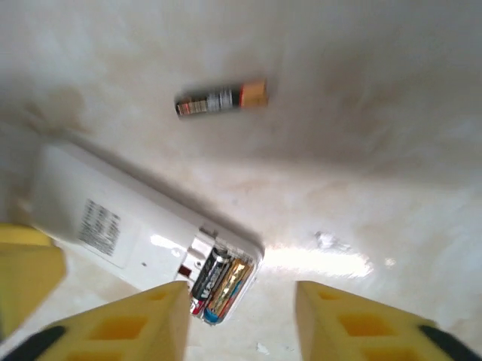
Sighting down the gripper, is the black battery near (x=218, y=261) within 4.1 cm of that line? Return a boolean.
True
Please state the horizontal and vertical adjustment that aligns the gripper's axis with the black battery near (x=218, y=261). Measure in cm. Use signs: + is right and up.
-1.2, -2.7
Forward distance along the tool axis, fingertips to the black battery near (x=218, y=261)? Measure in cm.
4.8
